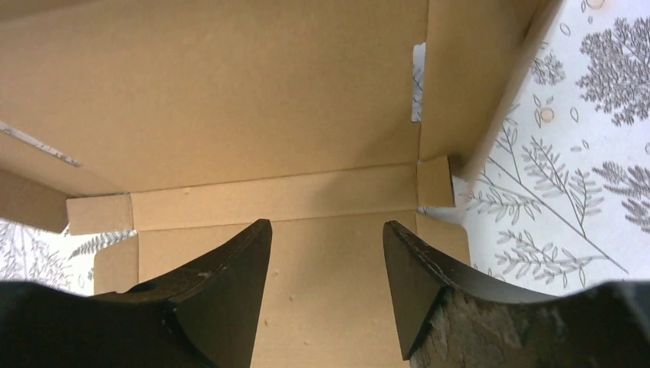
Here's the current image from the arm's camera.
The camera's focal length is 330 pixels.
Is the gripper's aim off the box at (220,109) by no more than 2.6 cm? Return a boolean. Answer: false
